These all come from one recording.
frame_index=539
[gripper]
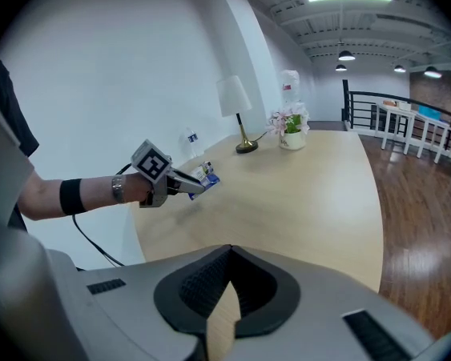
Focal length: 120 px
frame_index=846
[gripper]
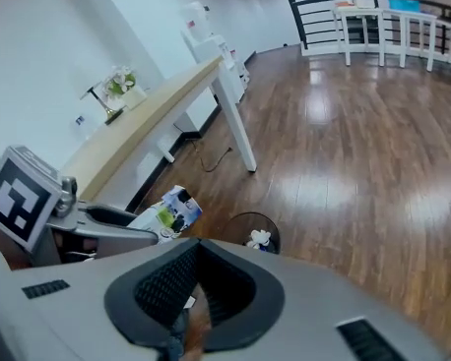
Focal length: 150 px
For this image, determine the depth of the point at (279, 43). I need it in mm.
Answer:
2916 mm or so.
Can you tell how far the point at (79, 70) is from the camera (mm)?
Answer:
602 mm, roughly.
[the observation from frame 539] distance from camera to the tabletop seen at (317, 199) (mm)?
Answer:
Close to 254 mm.
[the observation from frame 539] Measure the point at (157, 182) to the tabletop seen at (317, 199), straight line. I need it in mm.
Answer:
Straight line: 391 mm.
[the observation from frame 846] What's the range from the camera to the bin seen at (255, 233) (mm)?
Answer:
Depth: 712 mm.
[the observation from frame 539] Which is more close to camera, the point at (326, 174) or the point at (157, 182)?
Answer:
I'd say the point at (157, 182).
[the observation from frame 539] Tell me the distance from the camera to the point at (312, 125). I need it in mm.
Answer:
I'd say 3030 mm.
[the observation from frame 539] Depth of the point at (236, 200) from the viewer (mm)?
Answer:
The depth is 364 mm.
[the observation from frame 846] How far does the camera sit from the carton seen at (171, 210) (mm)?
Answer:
That's 194 mm.
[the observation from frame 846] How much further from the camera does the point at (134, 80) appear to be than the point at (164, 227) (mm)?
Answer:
269 mm farther.
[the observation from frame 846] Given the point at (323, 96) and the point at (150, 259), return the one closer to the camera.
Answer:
The point at (150, 259) is nearer the lens.
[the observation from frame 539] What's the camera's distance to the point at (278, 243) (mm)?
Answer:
That's 210 mm.
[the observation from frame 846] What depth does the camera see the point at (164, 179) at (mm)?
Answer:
Looks like 1358 mm.
